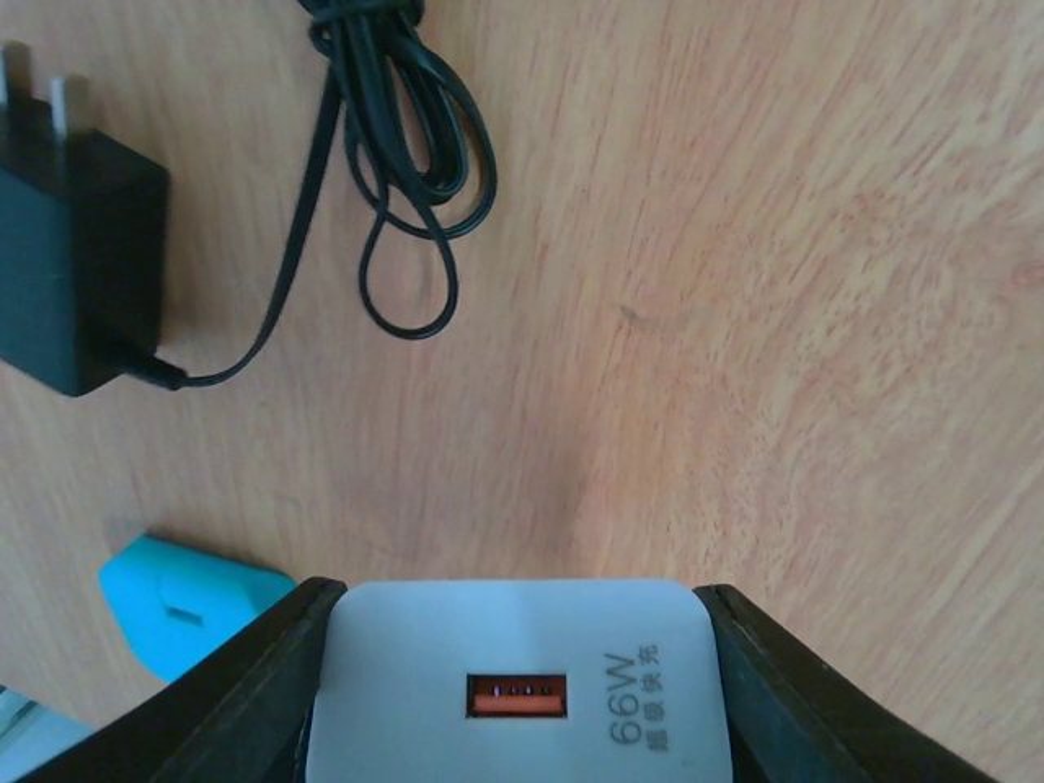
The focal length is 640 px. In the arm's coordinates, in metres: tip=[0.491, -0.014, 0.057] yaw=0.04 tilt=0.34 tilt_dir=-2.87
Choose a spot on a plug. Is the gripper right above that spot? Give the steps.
Plug: at (82, 199)
Going straight down, the gripper lands at: (521, 612)
Offset right in the picture ≈ -0.091 m
Offset up in the picture ≈ 0.049 m
Picture right, in the arm's axes = (cos(yaw), sin(yaw)) = (cos(0.04), sin(0.04)) = (0.999, 0.040)
Picture up, in the arm's axes = (-sin(yaw), cos(yaw)) = (-0.040, 0.999)
Move = offset right * picture right + offset up * picture up = -0.091 * (0.999, 0.040) + 0.049 * (-0.040, 0.999) = (-0.093, 0.045) m
New position = tip + move = (0.491, -0.014) + (-0.093, 0.045) = (0.398, 0.031) m
Length of the move = sqrt((-0.093)^2 + 0.045^2) = 0.103 m
Lined up (within 0.02 m)? 0.103 >= 0.02, so no
